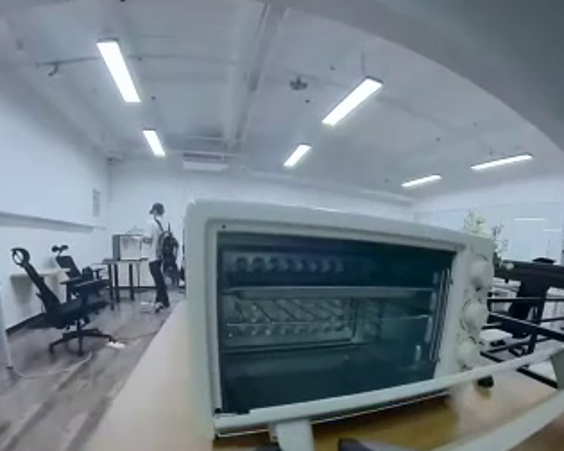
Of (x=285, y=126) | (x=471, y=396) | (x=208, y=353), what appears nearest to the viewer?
(x=208, y=353)

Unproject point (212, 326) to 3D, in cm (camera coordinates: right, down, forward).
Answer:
(-7.0, 9.5, 24.8)

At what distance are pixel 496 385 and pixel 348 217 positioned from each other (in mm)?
450

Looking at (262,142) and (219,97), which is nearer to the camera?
(219,97)

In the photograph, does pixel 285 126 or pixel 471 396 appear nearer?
pixel 471 396

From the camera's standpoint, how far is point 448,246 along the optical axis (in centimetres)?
33.1

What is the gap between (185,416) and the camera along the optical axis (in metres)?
0.311

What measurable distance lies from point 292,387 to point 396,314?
0.595 feet

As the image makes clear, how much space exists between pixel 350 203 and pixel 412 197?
1.565m

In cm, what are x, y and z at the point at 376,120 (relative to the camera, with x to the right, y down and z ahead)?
(161.8, -192.7, 476.1)

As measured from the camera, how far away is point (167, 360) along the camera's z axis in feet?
1.676

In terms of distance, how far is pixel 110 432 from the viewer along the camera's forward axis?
0.260m

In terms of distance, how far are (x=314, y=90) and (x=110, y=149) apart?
157.01 inches

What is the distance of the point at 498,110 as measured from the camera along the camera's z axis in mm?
3561

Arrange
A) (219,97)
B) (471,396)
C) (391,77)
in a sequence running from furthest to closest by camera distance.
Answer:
(219,97) > (391,77) > (471,396)

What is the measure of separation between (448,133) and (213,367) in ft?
18.734

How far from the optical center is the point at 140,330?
9.702 feet

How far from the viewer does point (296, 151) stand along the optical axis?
16.825ft

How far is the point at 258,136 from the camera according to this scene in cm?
589.7

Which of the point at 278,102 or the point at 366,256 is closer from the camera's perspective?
the point at 366,256

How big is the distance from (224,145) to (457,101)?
14.494 feet

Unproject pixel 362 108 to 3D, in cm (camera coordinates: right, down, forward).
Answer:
(127.0, -199.3, 446.1)

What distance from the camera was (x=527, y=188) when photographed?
419.8 cm
